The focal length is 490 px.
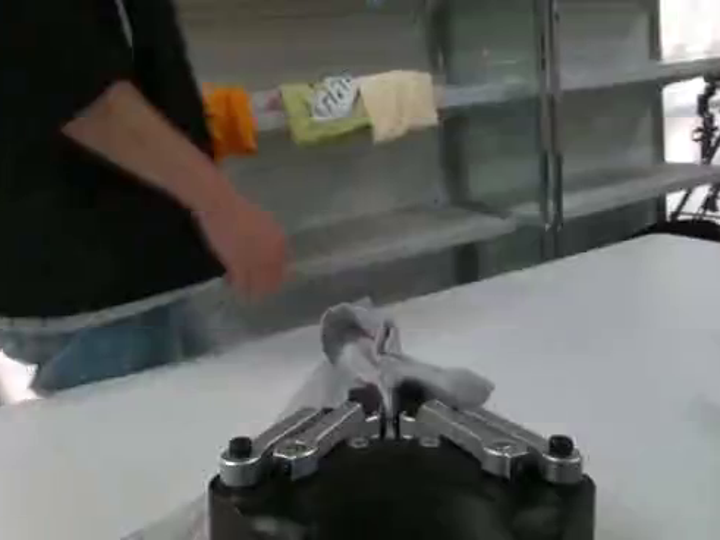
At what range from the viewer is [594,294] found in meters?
0.64

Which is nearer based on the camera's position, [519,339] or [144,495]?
[144,495]

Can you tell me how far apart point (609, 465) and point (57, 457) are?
457 millimetres

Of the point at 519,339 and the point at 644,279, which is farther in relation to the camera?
the point at 644,279

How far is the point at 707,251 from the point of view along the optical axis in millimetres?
743

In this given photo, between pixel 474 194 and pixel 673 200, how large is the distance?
109.3 centimetres

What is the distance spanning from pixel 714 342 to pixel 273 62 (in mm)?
1333

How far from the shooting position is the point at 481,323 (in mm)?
588

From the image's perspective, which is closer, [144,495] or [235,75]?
[144,495]

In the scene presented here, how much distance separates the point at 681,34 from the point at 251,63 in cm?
169.8

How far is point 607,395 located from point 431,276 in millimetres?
1303

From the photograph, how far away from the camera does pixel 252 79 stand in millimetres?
1435

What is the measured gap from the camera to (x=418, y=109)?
1.21m

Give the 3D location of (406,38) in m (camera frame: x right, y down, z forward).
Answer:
(0.151, -0.746, 1.567)

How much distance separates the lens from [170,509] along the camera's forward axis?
34.7cm

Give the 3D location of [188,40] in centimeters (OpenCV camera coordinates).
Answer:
(-48.0, -64.1, 134.8)

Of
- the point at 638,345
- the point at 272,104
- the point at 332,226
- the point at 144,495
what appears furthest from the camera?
the point at 332,226

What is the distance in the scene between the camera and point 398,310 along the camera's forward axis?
2.170 ft

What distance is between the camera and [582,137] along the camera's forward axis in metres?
1.85

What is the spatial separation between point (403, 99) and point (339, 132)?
194 mm

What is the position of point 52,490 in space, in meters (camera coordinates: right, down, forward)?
(-0.250, 0.179, 0.385)

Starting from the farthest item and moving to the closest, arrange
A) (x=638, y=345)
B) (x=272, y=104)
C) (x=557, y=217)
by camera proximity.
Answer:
1. (x=557, y=217)
2. (x=272, y=104)
3. (x=638, y=345)

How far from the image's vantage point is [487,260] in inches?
68.53
